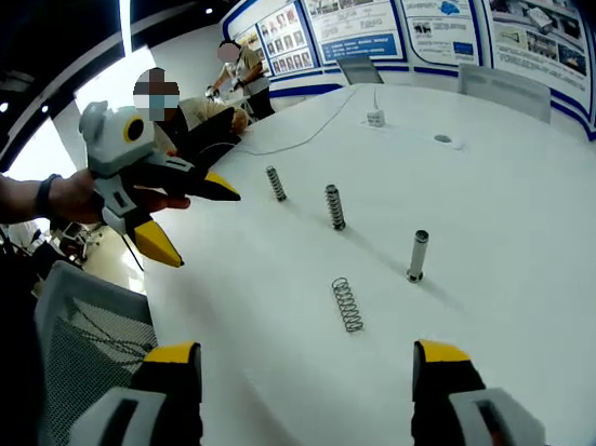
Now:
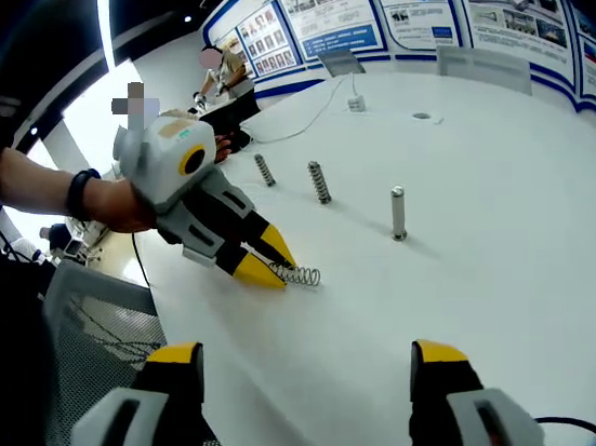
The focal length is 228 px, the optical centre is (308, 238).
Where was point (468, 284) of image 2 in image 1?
[478, 334]
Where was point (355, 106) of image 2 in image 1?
[374, 120]
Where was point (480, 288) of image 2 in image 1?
[489, 339]
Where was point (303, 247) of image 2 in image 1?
[313, 275]
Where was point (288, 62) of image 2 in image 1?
[305, 63]
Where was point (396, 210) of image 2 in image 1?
[417, 253]
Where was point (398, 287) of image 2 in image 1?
[409, 333]
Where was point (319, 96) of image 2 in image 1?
[335, 103]
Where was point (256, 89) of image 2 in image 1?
[271, 87]
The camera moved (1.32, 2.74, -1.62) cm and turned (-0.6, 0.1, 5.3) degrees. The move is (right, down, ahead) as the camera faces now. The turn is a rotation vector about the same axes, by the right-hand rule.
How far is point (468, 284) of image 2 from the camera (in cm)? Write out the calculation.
In image 1: (478, 334)
Lens distortion: too large to triangulate
Depth ~ 16.1 cm
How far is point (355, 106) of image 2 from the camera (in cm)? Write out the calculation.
In image 1: (374, 120)
Lens distortion: too large to triangulate
Depth ~ 47.9 cm
